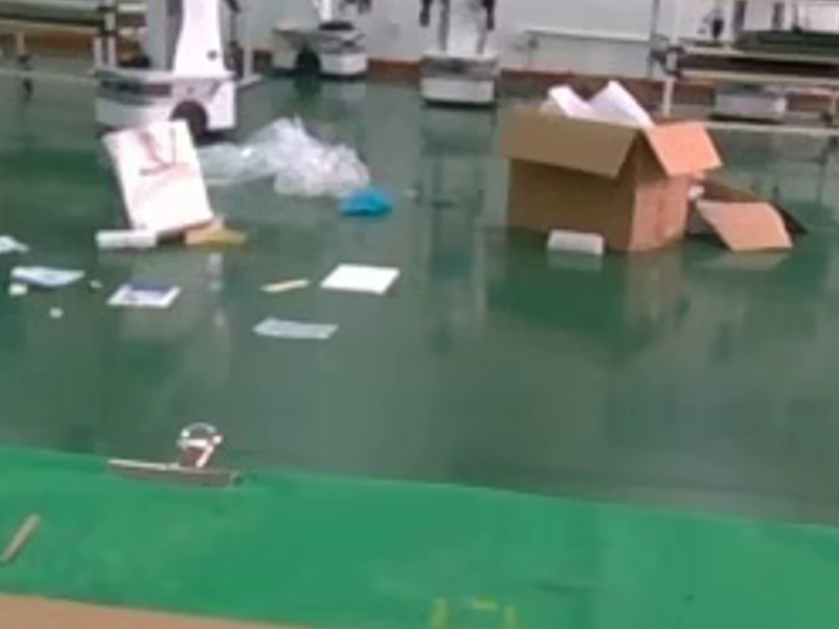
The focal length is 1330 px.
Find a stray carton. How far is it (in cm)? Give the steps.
Location: (607, 180)
Edges: (512, 173), (690, 189)
Size in pixels = √((690 − 512)² + (189 − 173)²) = 179 px
Actual size ≈ 56.6 cm
Distance from the camera = focal length × actual size ÷ size in pixels = 1330 × 56.6 ÷ 179 = 420.5 cm
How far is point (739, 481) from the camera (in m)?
2.751
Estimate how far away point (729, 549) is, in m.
0.720
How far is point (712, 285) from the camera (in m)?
3.935
